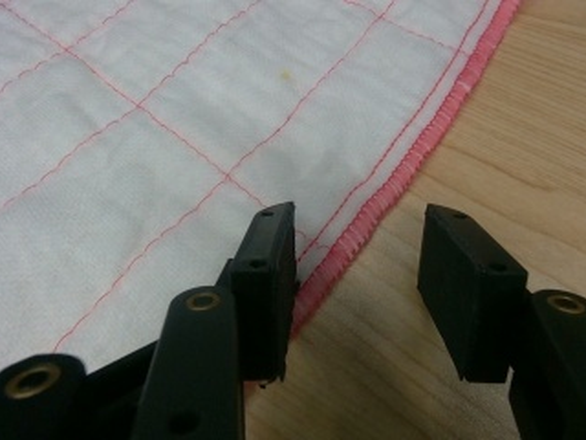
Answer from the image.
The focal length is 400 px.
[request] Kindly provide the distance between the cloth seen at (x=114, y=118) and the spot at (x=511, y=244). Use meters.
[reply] 0.139 meters
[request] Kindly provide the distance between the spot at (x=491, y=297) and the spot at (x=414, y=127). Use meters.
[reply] 0.081 meters
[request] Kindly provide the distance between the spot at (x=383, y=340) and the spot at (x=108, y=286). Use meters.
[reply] 0.078 meters
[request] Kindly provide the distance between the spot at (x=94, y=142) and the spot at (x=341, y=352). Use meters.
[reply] 0.109 meters
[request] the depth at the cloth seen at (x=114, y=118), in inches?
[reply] 5.7 inches
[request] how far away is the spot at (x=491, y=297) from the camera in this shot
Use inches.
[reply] 2.7 inches
